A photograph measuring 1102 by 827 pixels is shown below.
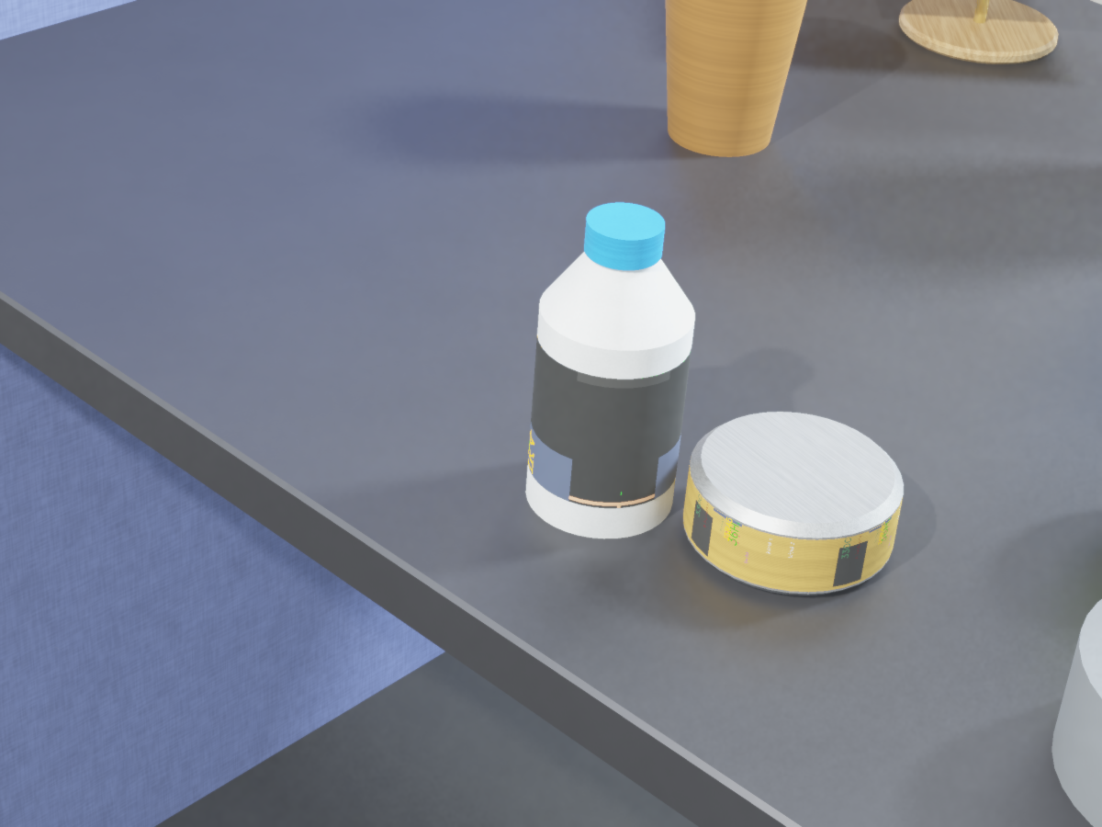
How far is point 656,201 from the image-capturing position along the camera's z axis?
1.08 meters

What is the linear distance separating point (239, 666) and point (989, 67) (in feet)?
2.41

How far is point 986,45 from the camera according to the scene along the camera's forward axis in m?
1.27

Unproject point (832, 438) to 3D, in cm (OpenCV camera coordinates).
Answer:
(11.4, 1.0, 84.6)

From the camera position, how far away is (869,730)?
752 mm

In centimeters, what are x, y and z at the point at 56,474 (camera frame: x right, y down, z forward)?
(-32.6, 4.0, 137.9)

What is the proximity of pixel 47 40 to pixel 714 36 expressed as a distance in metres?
0.39

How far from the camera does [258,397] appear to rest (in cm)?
90.7

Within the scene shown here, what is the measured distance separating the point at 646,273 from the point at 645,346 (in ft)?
0.09

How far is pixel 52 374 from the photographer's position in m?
0.96

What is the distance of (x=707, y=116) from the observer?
3.675 ft

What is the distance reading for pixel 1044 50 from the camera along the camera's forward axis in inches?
50.14

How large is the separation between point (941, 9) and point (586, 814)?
70.4 cm

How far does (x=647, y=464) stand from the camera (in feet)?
2.70

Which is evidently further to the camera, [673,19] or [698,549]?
[673,19]

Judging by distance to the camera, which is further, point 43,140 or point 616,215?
point 43,140

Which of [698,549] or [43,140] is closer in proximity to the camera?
[698,549]
